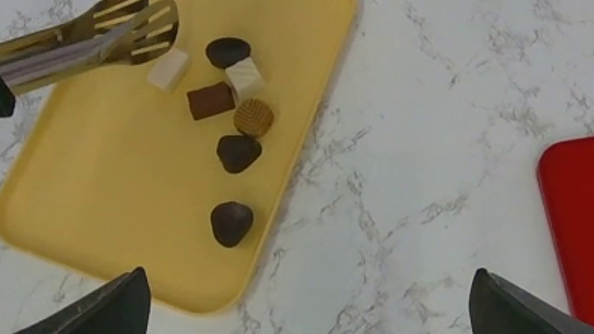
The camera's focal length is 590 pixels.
[request] Determine whether the chocolate at pixel <214, 100> lies to the right or left of the gripper in image coordinates.
1) left 2) right
[reply] 1
[request] with the yellow tray at pixel <113, 188> stationary, does the gripper need to move left to line up with it?
1) No 2) Yes
[reply] 2
[request] If the chocolate at pixel <214, 100> were slid to the yellow tray at pixel <113, 188>, which way would it move in the image, down or up?
1) down 2) up
[reply] 1
[request] If the gripper moves 0.4m straight forward, do its fingertips overshoot the position level with the yellow tray at pixel <113, 188>?
1) No 2) Yes
[reply] 2
